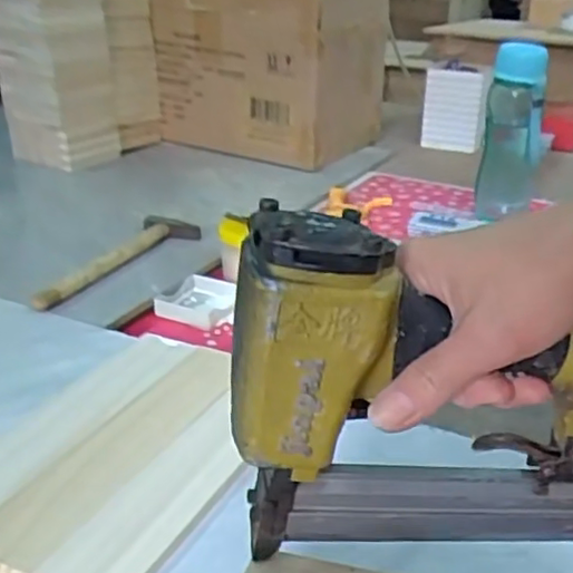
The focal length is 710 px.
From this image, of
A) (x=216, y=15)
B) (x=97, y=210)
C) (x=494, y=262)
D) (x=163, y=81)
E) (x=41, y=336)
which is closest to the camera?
(x=494, y=262)

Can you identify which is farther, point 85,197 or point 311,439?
point 85,197

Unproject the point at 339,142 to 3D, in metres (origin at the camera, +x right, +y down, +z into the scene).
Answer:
(0.096, -0.257, 1.281)

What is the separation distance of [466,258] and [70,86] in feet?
3.06

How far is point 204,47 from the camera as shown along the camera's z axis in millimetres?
1188

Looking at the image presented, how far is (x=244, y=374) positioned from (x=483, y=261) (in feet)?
0.36

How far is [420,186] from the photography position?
45.95 inches

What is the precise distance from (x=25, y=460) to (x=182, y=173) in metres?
0.70

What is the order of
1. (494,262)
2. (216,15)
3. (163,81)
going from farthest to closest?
(163,81) > (216,15) > (494,262)

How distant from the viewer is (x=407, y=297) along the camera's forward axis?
0.30 metres

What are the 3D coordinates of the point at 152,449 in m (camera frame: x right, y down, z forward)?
(-0.096, 0.117, 0.511)

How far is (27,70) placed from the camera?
43.71 inches

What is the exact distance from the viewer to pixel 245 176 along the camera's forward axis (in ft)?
3.76

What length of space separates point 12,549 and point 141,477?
0.09 m

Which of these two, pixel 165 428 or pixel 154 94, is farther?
pixel 154 94

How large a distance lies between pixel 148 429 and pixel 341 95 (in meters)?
0.84

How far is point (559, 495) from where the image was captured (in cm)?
35.3

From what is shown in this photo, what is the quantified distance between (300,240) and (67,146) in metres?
0.94

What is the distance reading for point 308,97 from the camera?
1191 mm

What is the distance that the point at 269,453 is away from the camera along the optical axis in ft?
0.96

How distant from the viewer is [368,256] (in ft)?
0.89

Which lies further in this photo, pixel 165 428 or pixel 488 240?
pixel 165 428

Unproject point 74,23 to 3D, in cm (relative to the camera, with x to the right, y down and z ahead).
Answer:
(-31.1, -38.6, 109.8)
